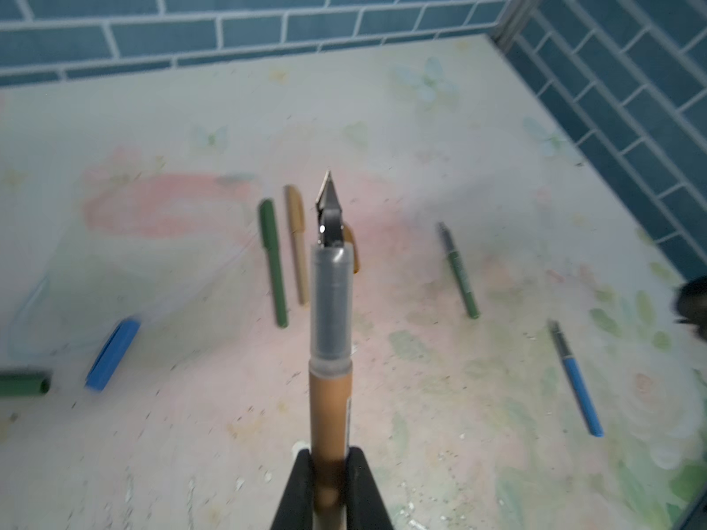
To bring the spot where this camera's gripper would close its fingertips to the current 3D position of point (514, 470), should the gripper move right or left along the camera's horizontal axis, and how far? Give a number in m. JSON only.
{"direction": "right", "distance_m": 0.171}

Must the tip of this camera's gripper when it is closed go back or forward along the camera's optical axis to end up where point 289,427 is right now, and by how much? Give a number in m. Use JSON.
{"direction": "forward", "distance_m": 0.166}

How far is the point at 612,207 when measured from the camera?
0.54 metres

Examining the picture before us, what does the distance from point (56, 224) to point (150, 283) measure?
0.11 m

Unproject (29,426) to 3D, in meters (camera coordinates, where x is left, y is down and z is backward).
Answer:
(0.253, 0.117, -0.200)

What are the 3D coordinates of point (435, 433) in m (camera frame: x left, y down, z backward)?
(-0.080, 0.158, -0.293)

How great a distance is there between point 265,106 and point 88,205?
23.9 centimetres

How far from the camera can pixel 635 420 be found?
373 mm

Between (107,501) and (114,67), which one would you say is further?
(114,67)

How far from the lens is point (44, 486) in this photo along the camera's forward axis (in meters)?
0.19

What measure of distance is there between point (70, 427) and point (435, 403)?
32.4 centimetres

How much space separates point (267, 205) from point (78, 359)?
0.22 m

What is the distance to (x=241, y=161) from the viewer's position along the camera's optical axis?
0.36 metres

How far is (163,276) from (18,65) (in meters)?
0.28

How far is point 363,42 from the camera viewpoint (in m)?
0.53

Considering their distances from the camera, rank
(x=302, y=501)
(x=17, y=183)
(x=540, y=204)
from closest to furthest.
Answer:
(x=302, y=501), (x=17, y=183), (x=540, y=204)

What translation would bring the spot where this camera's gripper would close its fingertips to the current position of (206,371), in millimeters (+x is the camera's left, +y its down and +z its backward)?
(126, 33, -165)

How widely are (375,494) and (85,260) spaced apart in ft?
1.07

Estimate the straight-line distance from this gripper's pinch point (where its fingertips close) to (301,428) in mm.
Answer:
192

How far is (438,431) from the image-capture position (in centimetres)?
29.5

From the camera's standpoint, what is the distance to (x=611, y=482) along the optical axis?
32.9cm

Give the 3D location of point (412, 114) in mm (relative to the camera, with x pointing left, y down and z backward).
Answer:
(-87, -214, -488)

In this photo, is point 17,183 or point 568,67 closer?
point 17,183

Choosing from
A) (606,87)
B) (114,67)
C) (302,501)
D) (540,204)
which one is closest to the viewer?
(302,501)

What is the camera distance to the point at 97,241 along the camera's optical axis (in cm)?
27.1

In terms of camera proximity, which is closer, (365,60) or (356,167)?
(356,167)

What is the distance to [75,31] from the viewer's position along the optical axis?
314 millimetres
